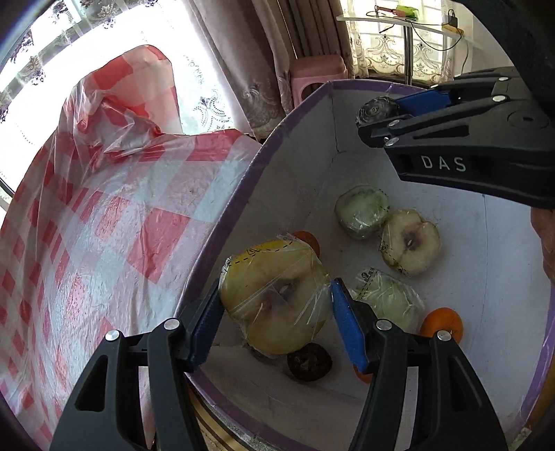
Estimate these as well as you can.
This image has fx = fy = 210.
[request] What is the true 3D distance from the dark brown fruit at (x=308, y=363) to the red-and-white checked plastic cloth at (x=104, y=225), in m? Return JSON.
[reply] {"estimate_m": 0.260}
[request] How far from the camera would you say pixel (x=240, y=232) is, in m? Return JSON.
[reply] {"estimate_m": 0.152}
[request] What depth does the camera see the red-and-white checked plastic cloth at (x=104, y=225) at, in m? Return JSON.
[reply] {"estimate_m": 0.190}
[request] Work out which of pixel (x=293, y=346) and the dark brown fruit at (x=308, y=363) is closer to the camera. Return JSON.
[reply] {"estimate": "pixel (x=293, y=346)"}
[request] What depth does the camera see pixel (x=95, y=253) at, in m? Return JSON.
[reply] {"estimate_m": 0.172}
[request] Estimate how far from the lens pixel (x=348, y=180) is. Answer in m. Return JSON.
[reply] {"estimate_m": 0.262}
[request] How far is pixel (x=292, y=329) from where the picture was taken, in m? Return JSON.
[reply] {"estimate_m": 0.101}
